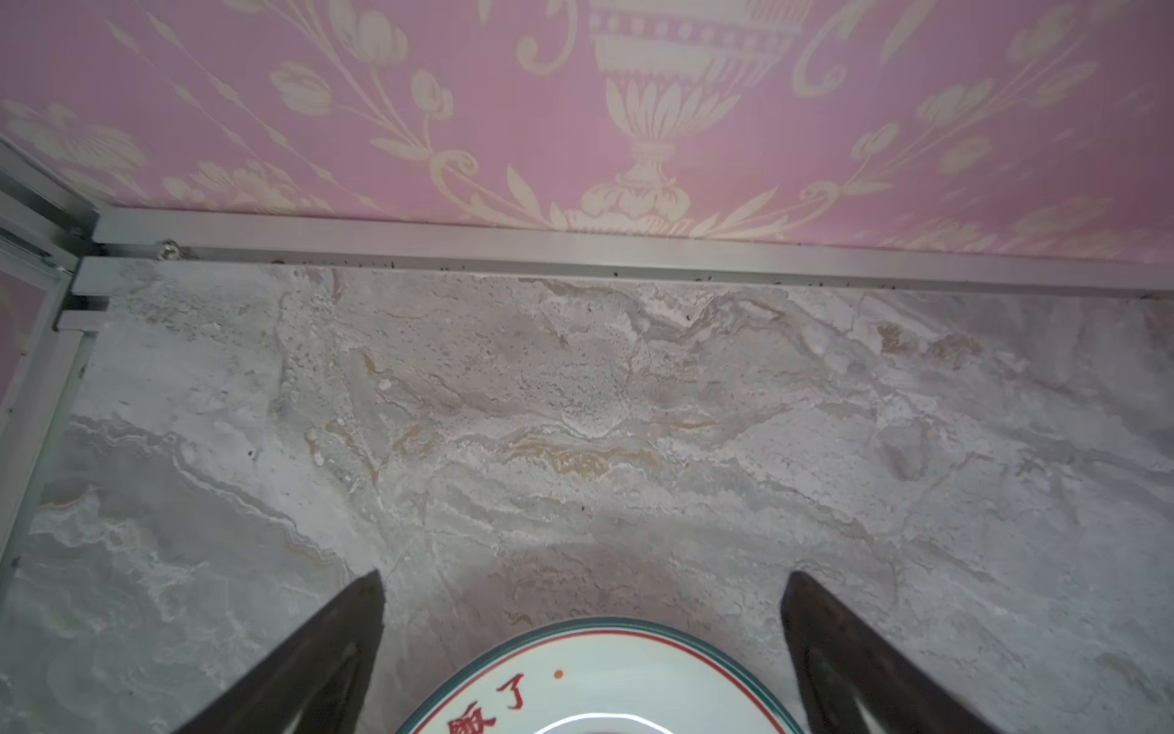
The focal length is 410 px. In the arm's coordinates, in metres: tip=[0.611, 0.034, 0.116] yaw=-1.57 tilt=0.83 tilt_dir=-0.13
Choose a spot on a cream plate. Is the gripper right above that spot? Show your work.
Cream plate: pixel (589, 676)
Where the gripper would land: (553, 558)
Gap right in the picture: about 0.014 m
Gap up in the picture: about -0.039 m
Picture right, in the arm's axes = (cos(yaw), sin(yaw)) = (cos(-1.57), sin(-1.57)) = (0.001, -1.000)
Picture up, in the arm's axes = (-sin(yaw), cos(yaw)) = (1.000, 0.001)
Move = gap right * picture right + gap up * picture up = 0.014 * (0.001, -1.000) + (-0.039) * (1.000, 0.001) = (-0.039, -0.014) m
New position = tip + move = (0.611, 0.034) + (-0.039, -0.014) = (0.572, 0.020) m
Length of the move = sqrt((-0.039)^2 + (-0.014)^2) = 0.041 m
Lined up (within 0.02 m)? 0.041 >= 0.02, so no
